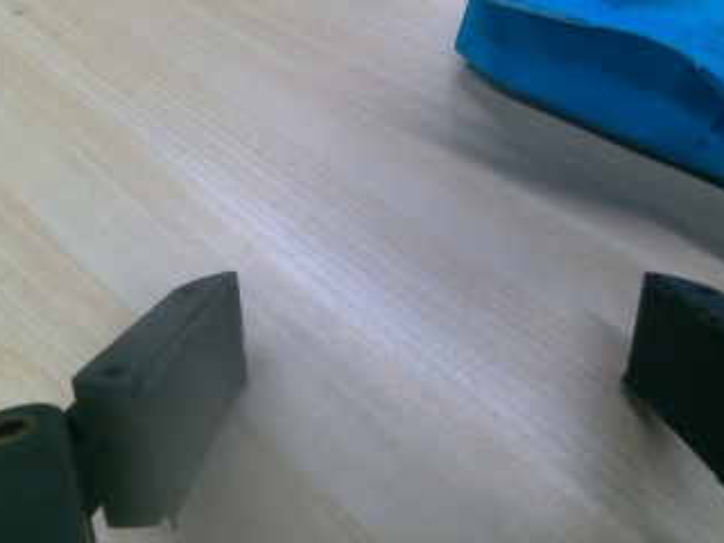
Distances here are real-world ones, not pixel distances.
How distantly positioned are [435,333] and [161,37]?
0.130 metres

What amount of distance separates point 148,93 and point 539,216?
11.6cm

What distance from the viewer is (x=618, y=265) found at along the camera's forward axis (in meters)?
0.110

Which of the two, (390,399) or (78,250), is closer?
(390,399)

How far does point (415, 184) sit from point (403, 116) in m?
0.024

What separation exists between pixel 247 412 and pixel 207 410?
2.4 centimetres

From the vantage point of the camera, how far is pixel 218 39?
15.7cm

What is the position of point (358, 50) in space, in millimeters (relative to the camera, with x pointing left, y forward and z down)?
(1, 151, -68)

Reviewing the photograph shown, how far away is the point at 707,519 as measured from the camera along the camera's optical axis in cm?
8.5

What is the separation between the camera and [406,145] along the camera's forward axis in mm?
132

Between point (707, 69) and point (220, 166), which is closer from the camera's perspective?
point (707, 69)

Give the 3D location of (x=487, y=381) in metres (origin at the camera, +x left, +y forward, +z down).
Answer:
(-0.026, 0.100, 0.023)

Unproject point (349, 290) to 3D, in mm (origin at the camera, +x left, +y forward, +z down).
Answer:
(3, 112, 4)

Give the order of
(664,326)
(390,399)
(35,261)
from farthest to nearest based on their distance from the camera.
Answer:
(35,261)
(390,399)
(664,326)

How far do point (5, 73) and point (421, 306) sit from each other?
14.6 centimetres

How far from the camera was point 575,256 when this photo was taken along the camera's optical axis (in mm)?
112

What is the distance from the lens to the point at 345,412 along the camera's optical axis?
0.099 m

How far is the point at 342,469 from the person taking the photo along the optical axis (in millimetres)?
94

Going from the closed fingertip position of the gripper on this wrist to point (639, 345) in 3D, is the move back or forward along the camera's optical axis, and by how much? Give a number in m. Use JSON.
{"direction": "back", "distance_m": 0.027}

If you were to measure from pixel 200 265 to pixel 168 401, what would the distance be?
0.180ft

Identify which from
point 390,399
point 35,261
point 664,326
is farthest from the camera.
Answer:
point 35,261

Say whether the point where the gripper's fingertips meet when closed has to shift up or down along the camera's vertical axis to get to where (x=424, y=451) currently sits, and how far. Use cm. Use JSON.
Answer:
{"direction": "down", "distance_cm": 2.6}

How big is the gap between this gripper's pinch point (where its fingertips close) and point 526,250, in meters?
0.027

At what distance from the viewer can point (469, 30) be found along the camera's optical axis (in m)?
0.128

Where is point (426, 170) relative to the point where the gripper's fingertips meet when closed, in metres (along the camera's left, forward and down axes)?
(-0.001, 0.016, -0.035)

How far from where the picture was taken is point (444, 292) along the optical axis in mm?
110

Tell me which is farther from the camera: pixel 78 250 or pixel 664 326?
pixel 78 250
